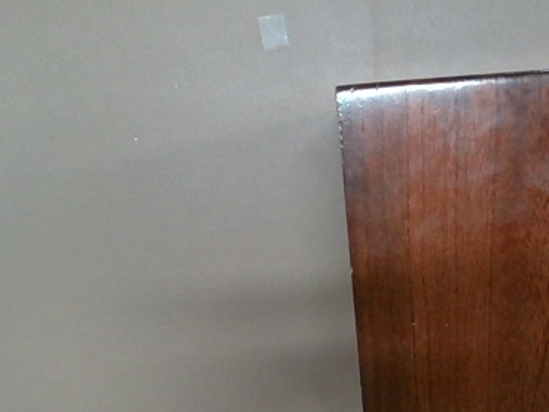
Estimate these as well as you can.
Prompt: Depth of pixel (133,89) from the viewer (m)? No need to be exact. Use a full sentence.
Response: From the viewpoint of this photo, pixel (133,89) is 0.58 m away.

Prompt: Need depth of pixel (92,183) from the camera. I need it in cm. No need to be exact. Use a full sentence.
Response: Looking through the camera, pixel (92,183) is about 59 cm away.

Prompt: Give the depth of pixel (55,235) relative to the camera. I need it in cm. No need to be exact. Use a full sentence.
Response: The camera is separated from pixel (55,235) by 60 cm.

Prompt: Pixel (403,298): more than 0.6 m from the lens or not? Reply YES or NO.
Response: NO.

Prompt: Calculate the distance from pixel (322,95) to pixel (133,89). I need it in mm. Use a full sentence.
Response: distance from pixel (322,95) to pixel (133,89) is roughly 179 mm

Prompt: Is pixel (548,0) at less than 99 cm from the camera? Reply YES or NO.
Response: YES.

